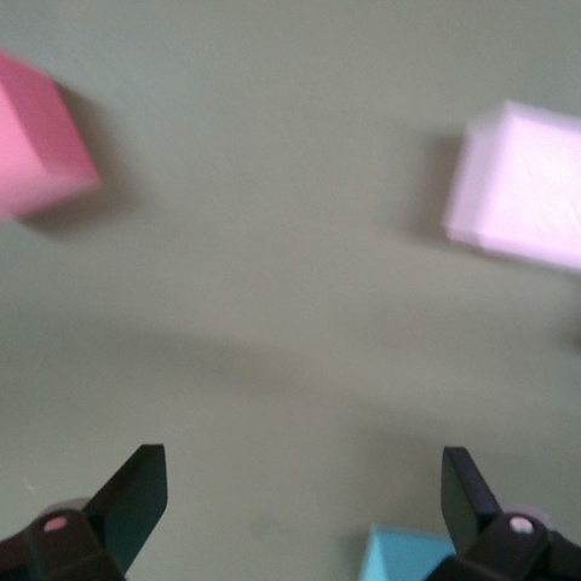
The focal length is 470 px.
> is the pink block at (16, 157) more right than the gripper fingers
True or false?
False.
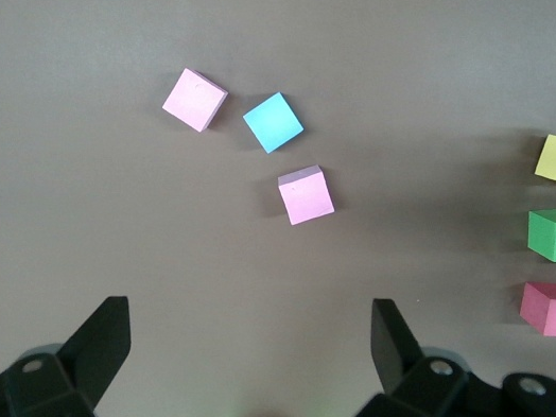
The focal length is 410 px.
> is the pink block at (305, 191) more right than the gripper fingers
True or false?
True.
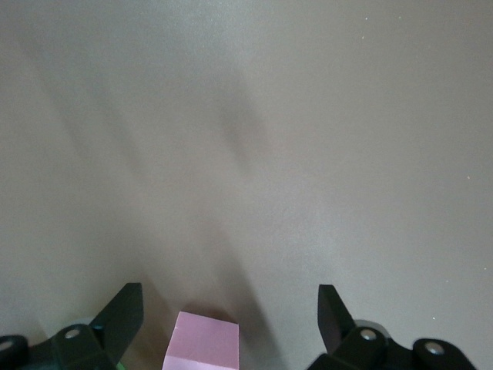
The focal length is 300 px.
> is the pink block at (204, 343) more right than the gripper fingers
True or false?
False.
